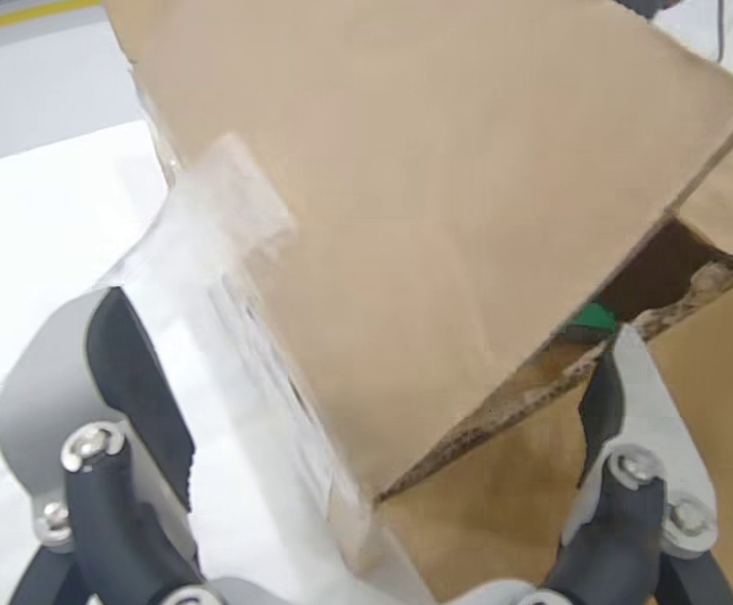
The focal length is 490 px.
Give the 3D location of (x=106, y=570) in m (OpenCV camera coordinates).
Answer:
(-0.037, 0.038, 0.068)

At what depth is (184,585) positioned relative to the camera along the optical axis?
0.227 feet

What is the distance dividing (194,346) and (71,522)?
0.889 feet

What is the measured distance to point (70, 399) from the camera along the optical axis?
0.276 feet

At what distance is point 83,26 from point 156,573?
7.048 feet

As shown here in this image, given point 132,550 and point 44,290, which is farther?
point 44,290

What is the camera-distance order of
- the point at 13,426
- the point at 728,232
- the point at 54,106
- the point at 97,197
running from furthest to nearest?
1. the point at 54,106
2. the point at 97,197
3. the point at 728,232
4. the point at 13,426

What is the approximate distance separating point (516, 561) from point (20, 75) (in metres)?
1.97

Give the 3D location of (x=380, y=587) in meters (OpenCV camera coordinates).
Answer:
(0.007, 0.152, 0.256)

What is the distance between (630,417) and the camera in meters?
0.09

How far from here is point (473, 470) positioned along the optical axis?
138 millimetres

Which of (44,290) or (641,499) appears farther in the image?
(44,290)

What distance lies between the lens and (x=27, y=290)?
353 mm

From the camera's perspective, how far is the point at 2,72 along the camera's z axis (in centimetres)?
151.4

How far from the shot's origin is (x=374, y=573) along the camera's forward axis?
0.833 ft

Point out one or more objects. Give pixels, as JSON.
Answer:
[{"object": "clear tape strip", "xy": [221, 193]}]

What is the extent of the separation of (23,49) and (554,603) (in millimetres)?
2139

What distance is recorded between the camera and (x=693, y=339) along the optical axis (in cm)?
17.0
